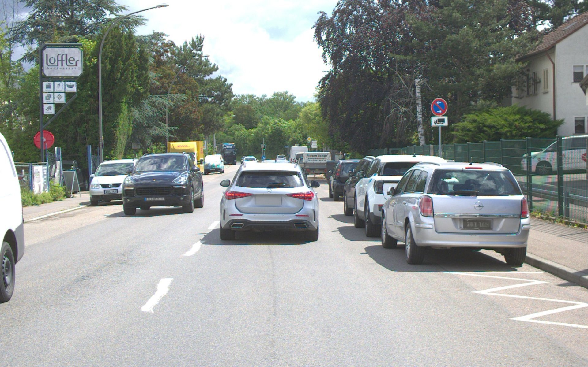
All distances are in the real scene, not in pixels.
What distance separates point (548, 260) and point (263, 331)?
6994 mm

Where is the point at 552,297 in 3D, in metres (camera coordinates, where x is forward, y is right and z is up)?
(11.77, 2.93, -1.31)

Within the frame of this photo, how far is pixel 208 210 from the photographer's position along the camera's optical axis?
29557 millimetres

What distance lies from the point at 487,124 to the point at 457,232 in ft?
139

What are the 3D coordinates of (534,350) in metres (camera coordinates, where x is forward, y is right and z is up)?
(8.54, 1.98, -1.38)

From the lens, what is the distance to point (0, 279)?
10936 mm

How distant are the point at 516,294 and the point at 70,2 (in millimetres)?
54833

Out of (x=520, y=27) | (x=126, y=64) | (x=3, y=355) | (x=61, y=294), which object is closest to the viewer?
(x=3, y=355)

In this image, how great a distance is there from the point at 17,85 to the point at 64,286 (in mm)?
53000

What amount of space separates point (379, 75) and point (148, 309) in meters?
56.8

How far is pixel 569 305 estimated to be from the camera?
11.2 metres

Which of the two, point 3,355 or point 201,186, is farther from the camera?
point 201,186

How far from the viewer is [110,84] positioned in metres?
52.4

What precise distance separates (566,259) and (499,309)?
14.8 ft

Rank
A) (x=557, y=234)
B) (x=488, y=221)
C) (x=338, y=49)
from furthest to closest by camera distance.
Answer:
(x=338, y=49)
(x=557, y=234)
(x=488, y=221)

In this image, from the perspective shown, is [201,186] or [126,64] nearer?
[201,186]

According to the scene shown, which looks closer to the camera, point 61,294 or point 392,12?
point 61,294

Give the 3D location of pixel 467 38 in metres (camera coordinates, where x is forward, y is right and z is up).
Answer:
(58.27, 9.72, 7.82)

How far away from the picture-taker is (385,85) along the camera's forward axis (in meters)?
63.3

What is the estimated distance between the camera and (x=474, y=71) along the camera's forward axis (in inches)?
2382

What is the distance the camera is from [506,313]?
10.6 m

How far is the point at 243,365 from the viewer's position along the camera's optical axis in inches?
306

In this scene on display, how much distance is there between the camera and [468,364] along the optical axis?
26.0ft
